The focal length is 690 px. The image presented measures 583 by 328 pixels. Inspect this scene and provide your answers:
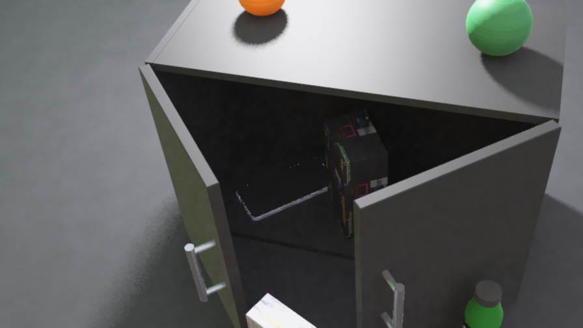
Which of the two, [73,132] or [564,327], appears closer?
[564,327]

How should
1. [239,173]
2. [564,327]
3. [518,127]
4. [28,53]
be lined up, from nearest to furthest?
[564,327] < [518,127] < [239,173] < [28,53]

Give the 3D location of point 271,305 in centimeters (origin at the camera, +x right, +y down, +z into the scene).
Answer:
(-2.2, 15.9, 77.2)

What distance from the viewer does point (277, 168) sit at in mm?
1153

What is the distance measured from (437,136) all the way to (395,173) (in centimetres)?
9.3

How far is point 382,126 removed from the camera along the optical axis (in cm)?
110.7

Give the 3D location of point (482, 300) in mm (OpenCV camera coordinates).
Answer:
(220, 158, 792)

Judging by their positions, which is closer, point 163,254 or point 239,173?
point 163,254

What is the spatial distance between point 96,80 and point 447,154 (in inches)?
28.44

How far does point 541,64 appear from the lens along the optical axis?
79.5 cm

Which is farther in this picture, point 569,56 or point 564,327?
point 569,56

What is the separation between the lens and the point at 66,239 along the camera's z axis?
1.094 metres

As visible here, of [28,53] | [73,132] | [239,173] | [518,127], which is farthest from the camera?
[28,53]

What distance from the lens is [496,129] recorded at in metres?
1.038

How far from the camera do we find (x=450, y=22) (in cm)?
87.0

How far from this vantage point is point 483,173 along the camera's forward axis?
2.336 feet

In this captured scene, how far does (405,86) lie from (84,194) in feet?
2.051

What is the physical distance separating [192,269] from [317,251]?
0.886ft

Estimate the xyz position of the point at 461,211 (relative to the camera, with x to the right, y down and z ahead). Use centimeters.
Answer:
(18.3, 5.2, 74.1)

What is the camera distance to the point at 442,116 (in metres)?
1.053

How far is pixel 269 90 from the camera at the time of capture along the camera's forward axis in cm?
112.9

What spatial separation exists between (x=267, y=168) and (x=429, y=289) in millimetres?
417

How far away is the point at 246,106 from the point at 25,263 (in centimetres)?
43.4
